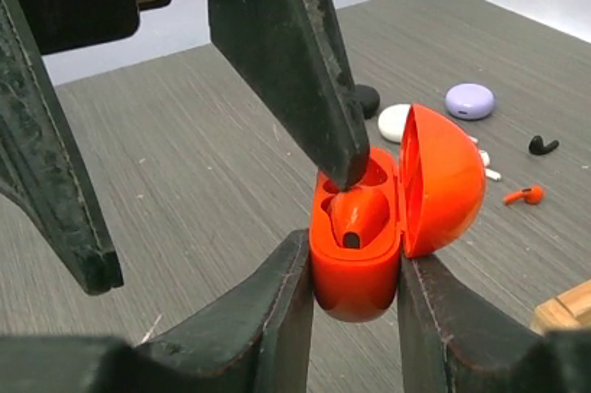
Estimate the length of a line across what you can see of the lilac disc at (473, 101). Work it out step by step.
Real span ≈ 4.8 cm
Opposite edges: (445, 101), (494, 101)
Span in the image = 494 - 445 = 49 px
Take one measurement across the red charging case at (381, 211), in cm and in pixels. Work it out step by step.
Real span ≈ 4.7 cm
Opposite edges: (313, 279), (463, 132)
Span in the image = √((463 - 313)² + (279 - 132)²) = 210 px
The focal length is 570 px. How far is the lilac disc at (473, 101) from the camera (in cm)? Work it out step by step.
Depth = focal length × real span / span in the image = 570 × 4.8 / 49 = 55.8 cm
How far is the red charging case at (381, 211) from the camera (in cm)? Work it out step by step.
Depth = focal length × real span / span in the image = 570 × 4.7 / 210 = 12.8 cm
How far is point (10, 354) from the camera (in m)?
0.034
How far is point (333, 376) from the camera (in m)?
0.340
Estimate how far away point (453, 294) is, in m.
0.099
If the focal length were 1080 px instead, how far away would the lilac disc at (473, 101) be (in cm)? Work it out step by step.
Depth = focal length × real span / span in the image = 1080 × 4.8 / 49 = 105.8 cm
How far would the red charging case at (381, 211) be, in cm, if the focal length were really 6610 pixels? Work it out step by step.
Depth = focal length × real span / span in the image = 6610 × 4.7 / 210 = 147.9 cm
